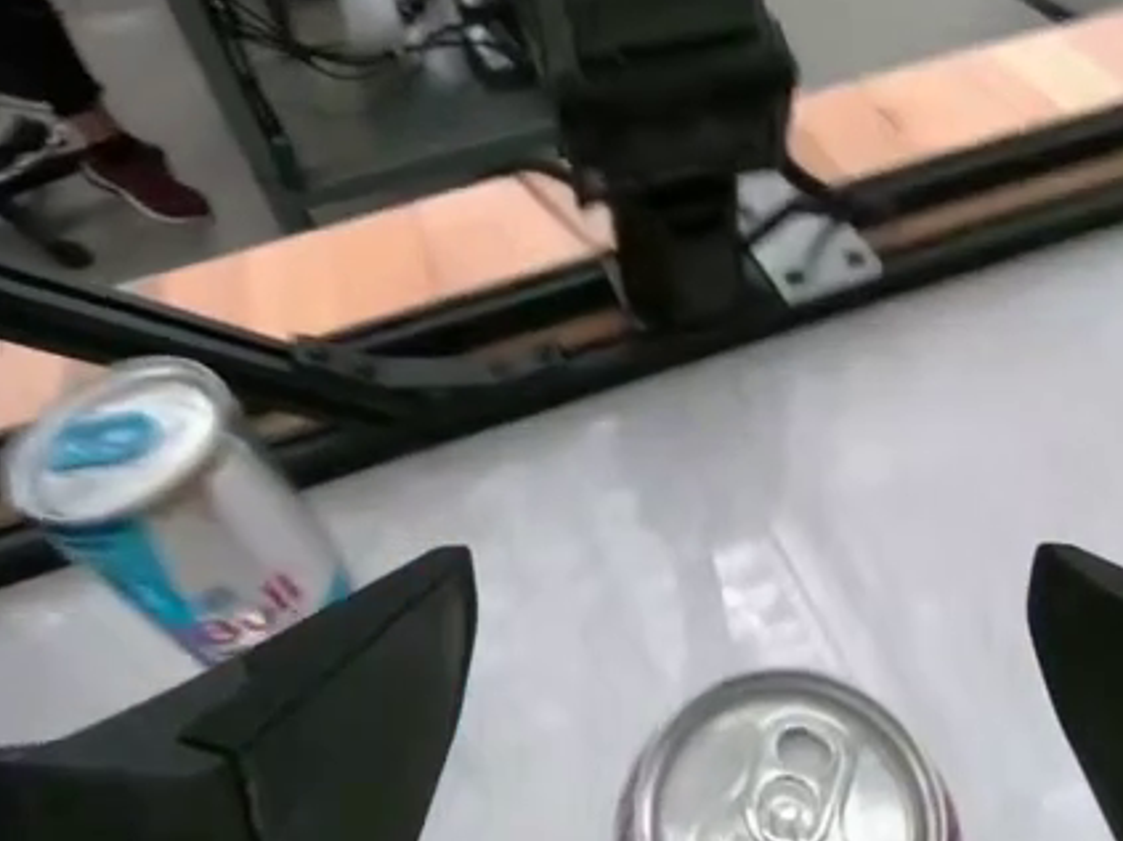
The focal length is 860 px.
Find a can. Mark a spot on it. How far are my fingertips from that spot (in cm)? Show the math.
Where the fingertips would meet: pixel (756, 599), depth: about 10.9 cm
Can: pixel (789, 834), depth: about 15.1 cm
Ahead = object depth - fingertip depth = 15.1 - 10.9 = 4.2 cm
Right of the fingertips: about 1.0 cm
Down from the fingertips: about 4.9 cm
Total distance = sqrt(ahead^2 + right^2 + down^2) = sqrt(4.2^2 + 1.0^2 + 4.9^2) = 6.5 cm
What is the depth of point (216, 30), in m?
1.415
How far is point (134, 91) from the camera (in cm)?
225.6
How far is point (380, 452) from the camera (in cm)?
36.8
